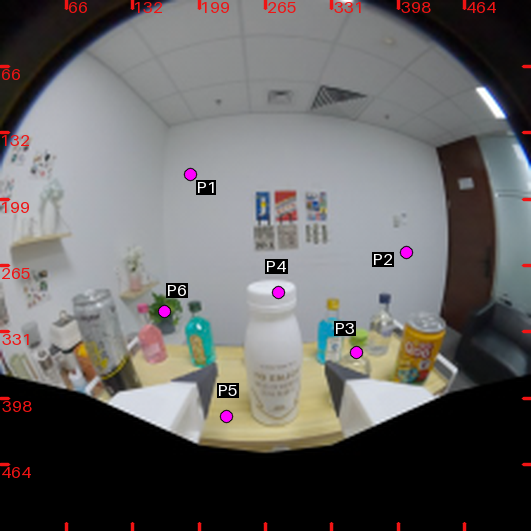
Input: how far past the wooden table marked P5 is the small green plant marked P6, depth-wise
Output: 111.6 cm
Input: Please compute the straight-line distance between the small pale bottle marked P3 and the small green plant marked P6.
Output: 139.3 cm
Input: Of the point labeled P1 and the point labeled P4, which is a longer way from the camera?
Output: the point labeled P1
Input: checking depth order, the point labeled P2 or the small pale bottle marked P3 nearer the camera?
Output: the small pale bottle marked P3
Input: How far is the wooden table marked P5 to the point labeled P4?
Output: 15.9 cm
